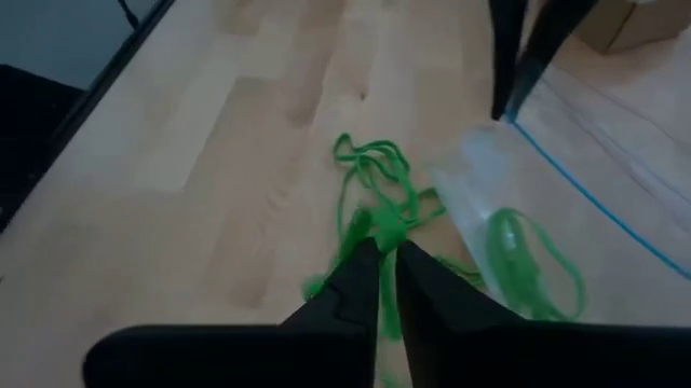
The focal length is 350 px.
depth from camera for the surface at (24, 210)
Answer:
26.1 centimetres.
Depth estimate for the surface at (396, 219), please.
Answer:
25.1 centimetres.
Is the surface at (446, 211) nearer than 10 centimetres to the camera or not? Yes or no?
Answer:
No.
